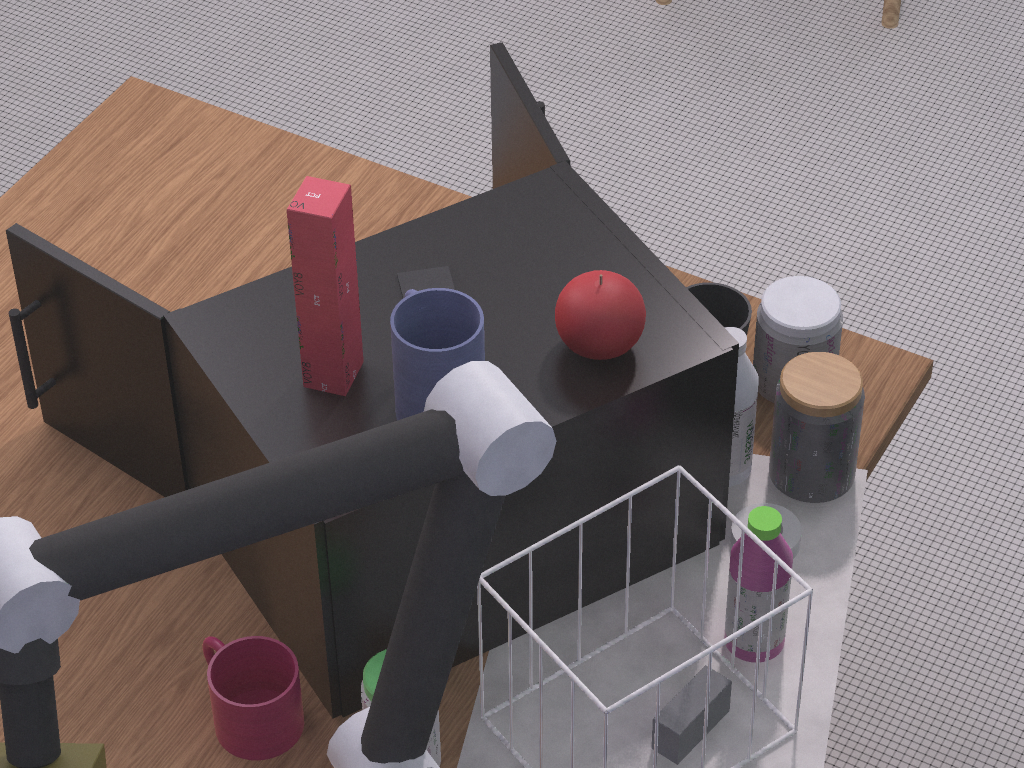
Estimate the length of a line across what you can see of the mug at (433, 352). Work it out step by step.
Actual span ≈ 7.8 cm
Edge pixels: (392, 355), (484, 350)
Span in pixels = √((484 − 392)² + (355 − 350)²) = 92 px
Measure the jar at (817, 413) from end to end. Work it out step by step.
Actual span ≈ 15.1 cm
Edge pixels: (810, 502), (823, 352)
Span in pixels = √((823 − 810)² + (502 − 352)²) = 151 px
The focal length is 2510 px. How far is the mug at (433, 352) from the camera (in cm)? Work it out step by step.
Distance = focal length × actual span ÷ span in pixels = 2510 × 7.8 ÷ 92 = 212.8 cm
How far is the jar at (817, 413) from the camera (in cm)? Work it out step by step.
Distance = focal length × actual span ÷ span in pixels = 2510 × 15.1 ÷ 151 = 251.0 cm
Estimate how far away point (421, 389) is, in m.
2.14
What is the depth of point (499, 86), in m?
2.59
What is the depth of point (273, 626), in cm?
236.6
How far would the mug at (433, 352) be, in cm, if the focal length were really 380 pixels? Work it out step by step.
Distance = focal length × actual span ÷ span in pixels = 380 × 7.8 ÷ 92 = 32.2 cm
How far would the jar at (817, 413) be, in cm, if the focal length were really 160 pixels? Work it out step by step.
Distance = focal length × actual span ÷ span in pixels = 160 × 15.1 ÷ 151 = 16.0 cm
